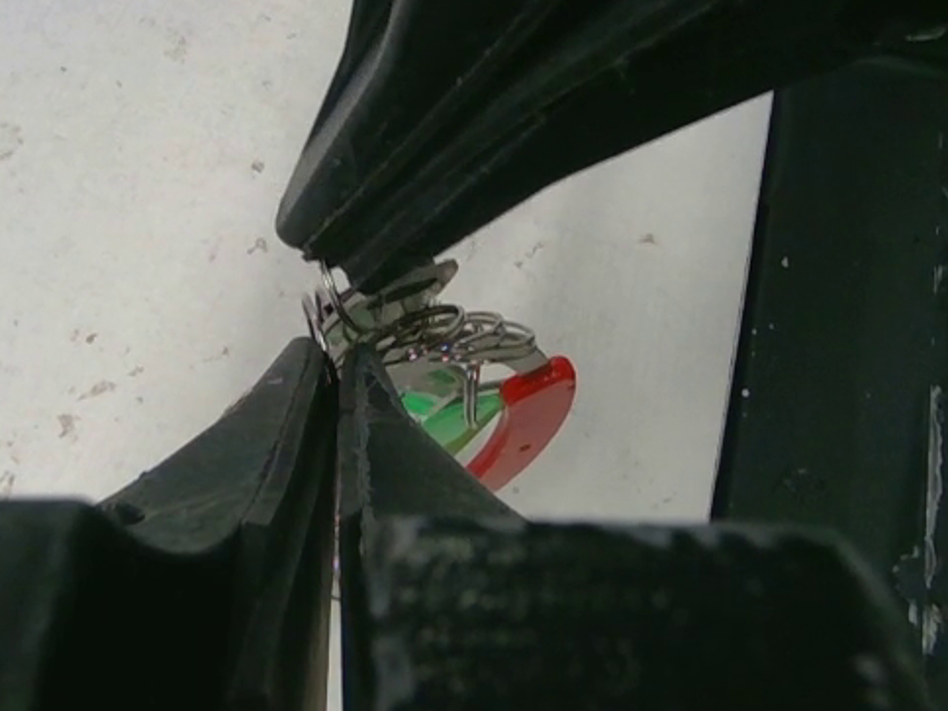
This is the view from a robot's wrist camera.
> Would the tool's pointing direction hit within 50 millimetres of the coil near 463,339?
Yes
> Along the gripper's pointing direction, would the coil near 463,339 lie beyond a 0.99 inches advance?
No
